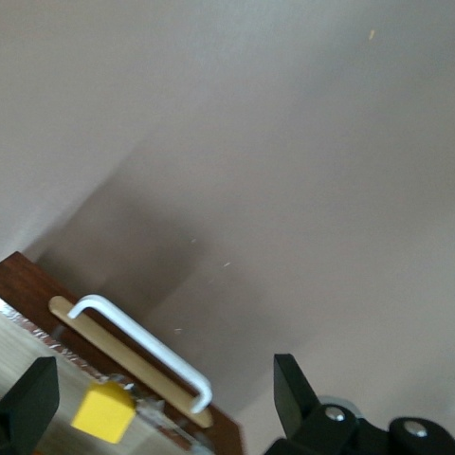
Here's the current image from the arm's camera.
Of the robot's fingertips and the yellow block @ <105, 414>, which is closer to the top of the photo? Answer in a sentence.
The robot's fingertips are nearer the top of the photo than the yellow block @ <105, 414>.

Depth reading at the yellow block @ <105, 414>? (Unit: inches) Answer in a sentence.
I'd say 13.2 inches.

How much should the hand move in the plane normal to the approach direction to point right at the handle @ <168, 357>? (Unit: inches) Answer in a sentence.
Move the gripper 0.4 inches left and 3.5 inches down.

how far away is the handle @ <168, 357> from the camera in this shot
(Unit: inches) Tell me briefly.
Approximately 14.1 inches.

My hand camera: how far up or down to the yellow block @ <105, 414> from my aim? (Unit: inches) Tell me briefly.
5.1 inches down relative to the gripper axis.

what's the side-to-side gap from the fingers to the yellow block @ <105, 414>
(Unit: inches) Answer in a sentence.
It's 2.6 inches left.

